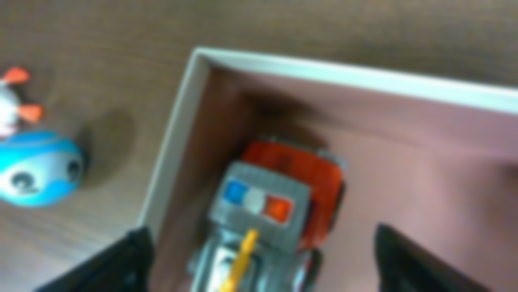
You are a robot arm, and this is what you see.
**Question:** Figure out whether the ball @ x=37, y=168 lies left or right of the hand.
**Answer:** left

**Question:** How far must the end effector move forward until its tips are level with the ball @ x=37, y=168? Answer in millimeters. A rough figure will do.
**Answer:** 94

